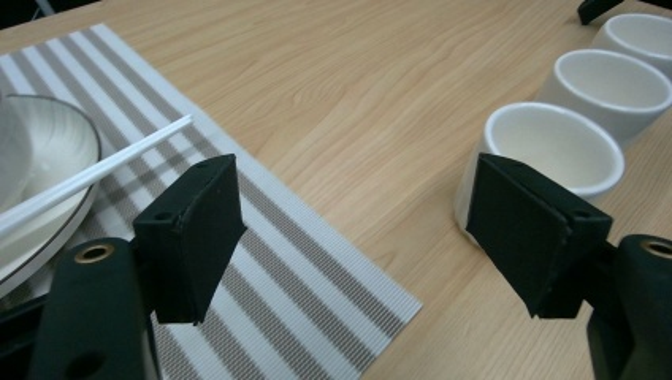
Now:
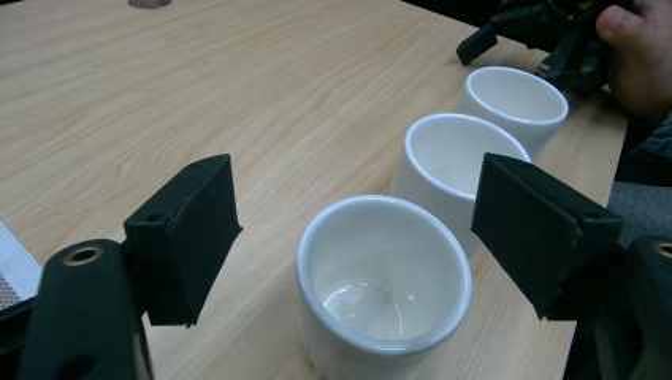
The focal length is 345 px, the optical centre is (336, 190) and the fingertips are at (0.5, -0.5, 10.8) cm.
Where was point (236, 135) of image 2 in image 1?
[380, 77]
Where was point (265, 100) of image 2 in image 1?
[399, 51]
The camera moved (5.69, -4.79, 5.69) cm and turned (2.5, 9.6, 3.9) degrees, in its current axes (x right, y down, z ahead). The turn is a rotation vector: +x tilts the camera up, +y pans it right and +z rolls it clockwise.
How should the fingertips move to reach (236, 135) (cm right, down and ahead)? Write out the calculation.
In image 1: (380, 77)
Lens distortion: small
Without the rotation = (380, 77) rotated by (-2.5, -9.6, -3.9) degrees = (315, 93)
Parallax in x = 315 − 236 = 79 px
Pixels from centre = 315 − 336 = -21 px
Depth = (focal length × move right − pixels from centre × move ahead) ÷ parallax = (345 × 5.69 − (-21) × 5.69) ÷ 79 = (1963.05 − (-119.49)) ÷ 79 = 2082.54 ÷ 79 = 26.4 cm
Right of the camera = (x − centre x) × depth ÷ focal length = (236 − 336) × 26.4 ÷ 345 = -7.7 cm
Down from the camera = (y − centre y) × depth ÷ focal length = (135 − 190) × 26.4 ÷ 345 = -4.2 cm
From the fingertips = (right, down, depth) − fingertips = (-7.7, -4.2, 26.4) − (0.5, -0.5, 10.8) = (-8.2, -3.7, 15.6) cm
Would the fingertips close on that exact spot? no
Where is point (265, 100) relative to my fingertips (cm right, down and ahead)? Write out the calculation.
In image 1: (399, 51)
Lens distortion: small
Without the rotation = (399, 51) rotated by (-2.5, -9.6, -3.9) degrees = (331, 68)
Parallax in x = 331 − 265 = 66 px
Pixels from centre = 331 − 336 = -5 px
Depth = (focal length × move right − pixels from centre × move ahead) ÷ parallax = (345 × 5.69 − (-5) × 5.69) ÷ 66 = (1963.05 − (-28.45)) ÷ 66 = 1991.5 ÷ 66 = 30.2 cm
Right of the camera = (x − centre x) × depth ÷ focal length = (265 − 336) × 30.2 ÷ 345 = -6.2 cm
Down from the camera = (y − centre y) × depth ÷ focal length = (100 − 190) × 30.2 ÷ 345 = -7.9 cm
From the fingertips = (right, down, depth) − fingertips = (-6.2, -7.9, 30.2) − (0.5, -0.5, 10.8) = (-6.7, -7.4, 19.4) cm
Would the fingertips close on that exact spot? no
